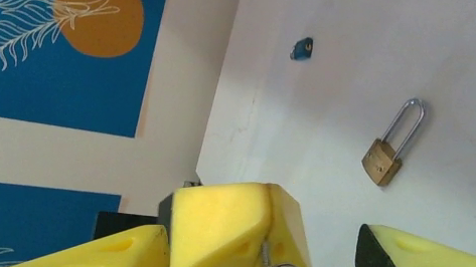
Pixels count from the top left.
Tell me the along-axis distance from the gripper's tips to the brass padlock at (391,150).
19.6 centimetres
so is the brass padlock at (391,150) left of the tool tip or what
no
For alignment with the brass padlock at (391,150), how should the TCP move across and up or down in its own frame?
right: 10.3 centimetres, down: 10.2 centimetres
